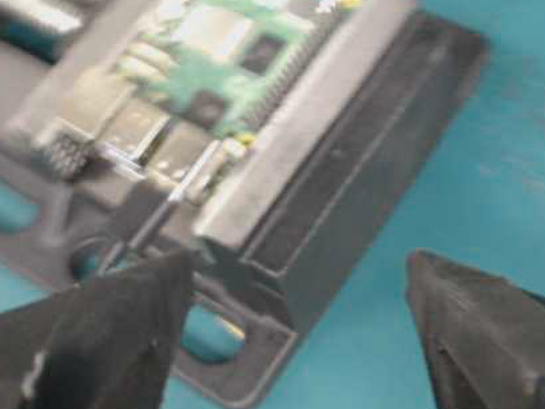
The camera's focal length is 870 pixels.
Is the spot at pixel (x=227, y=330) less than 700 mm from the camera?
Yes
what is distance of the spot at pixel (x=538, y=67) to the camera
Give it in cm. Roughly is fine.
31 cm
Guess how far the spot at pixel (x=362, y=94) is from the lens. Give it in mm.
268 mm
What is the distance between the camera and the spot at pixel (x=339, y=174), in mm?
259 mm
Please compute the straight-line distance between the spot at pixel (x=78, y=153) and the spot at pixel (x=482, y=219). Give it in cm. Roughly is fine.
13 cm
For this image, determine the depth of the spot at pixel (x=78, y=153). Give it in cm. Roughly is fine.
28 cm
